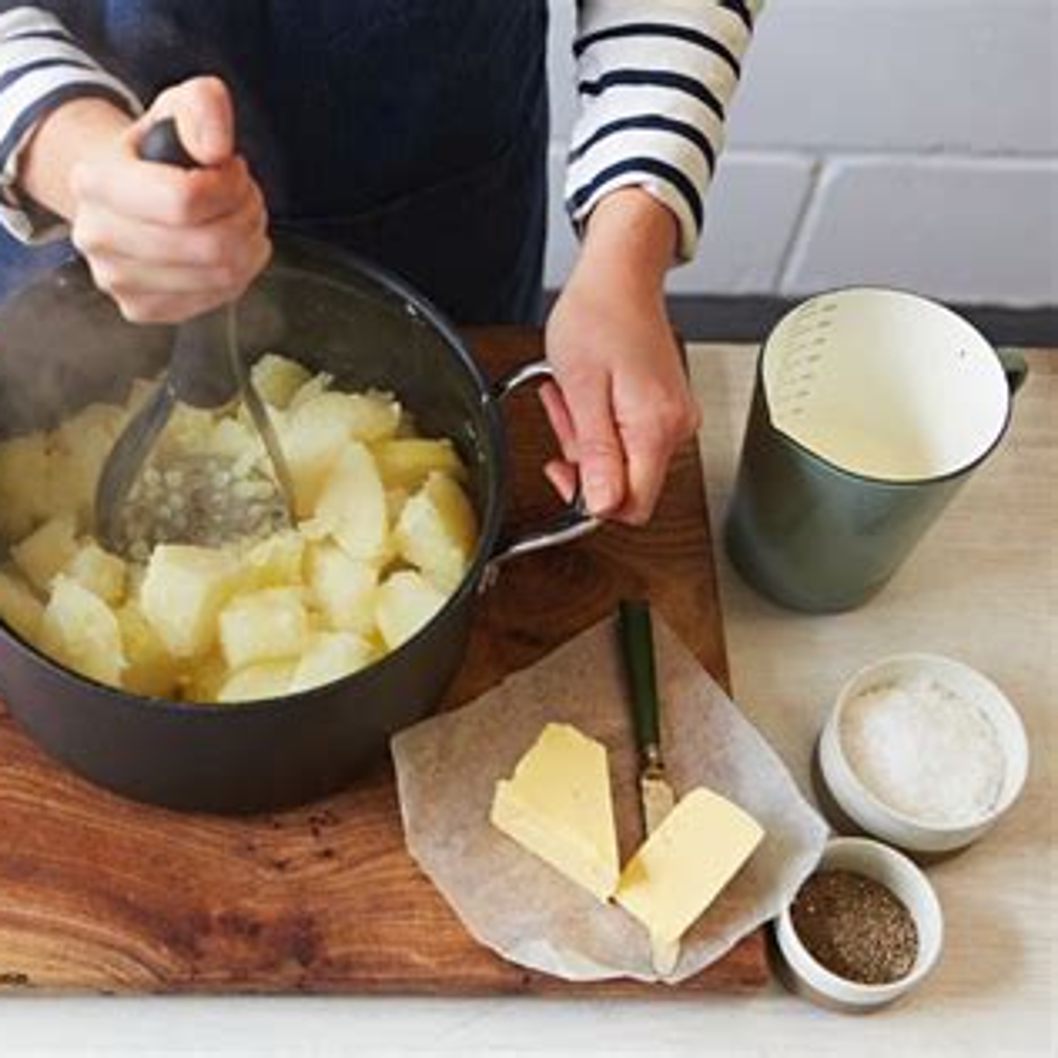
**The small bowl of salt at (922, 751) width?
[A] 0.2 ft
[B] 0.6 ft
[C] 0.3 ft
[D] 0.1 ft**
C

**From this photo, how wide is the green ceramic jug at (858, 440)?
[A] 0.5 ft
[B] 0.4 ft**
B

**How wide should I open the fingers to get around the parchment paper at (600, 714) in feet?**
0.6 ft

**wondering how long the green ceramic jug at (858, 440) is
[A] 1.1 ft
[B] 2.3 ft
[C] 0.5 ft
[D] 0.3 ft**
C

